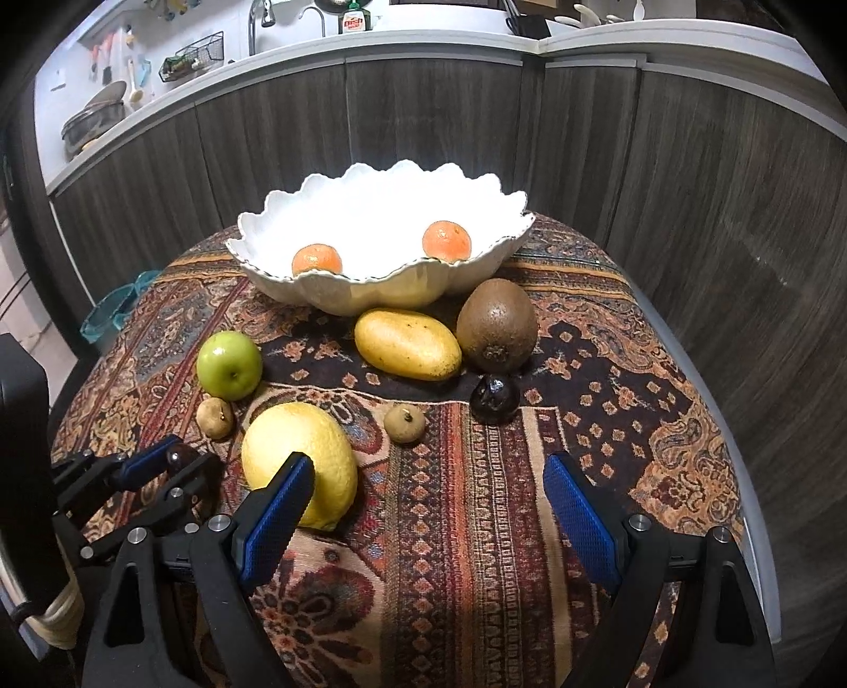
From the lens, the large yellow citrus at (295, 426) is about 13.4 cm away.
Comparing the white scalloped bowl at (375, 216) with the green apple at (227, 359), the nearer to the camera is the green apple.
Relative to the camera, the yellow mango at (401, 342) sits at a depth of 19.8 cm.
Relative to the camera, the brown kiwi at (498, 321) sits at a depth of 18.7 cm.
